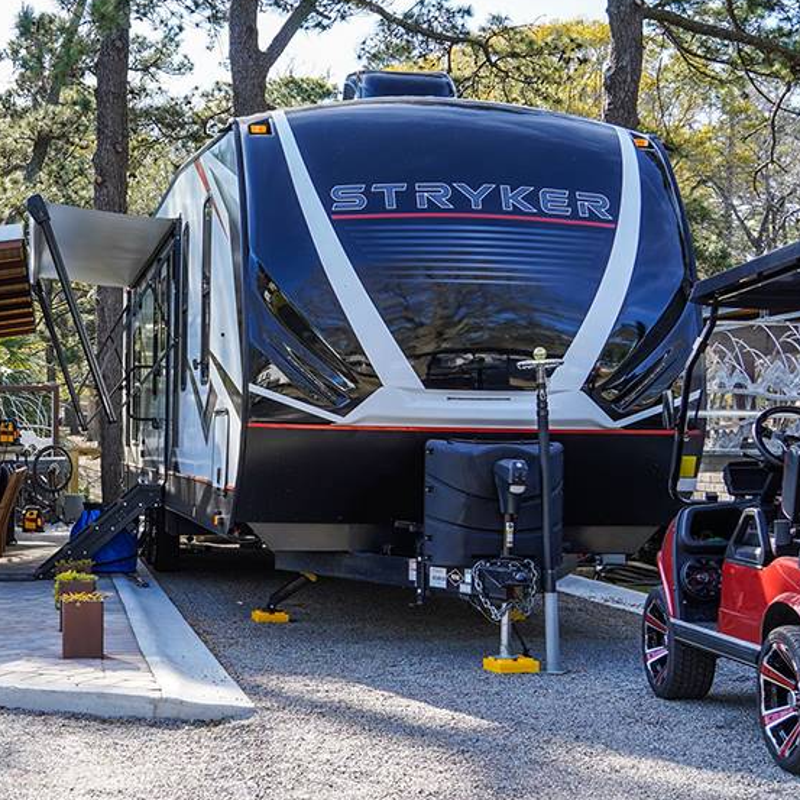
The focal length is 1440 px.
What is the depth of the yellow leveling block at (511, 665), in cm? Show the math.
Edges: (482, 665), (540, 663)
True size ≈ 29.7 cm
Apparent size = √((540 − 482)² + (665 − 663)²) = 58 px
Distance from the camera = focal length × true size ÷ apparent size = 1440 × 29.7 ÷ 58 = 737.4 cm
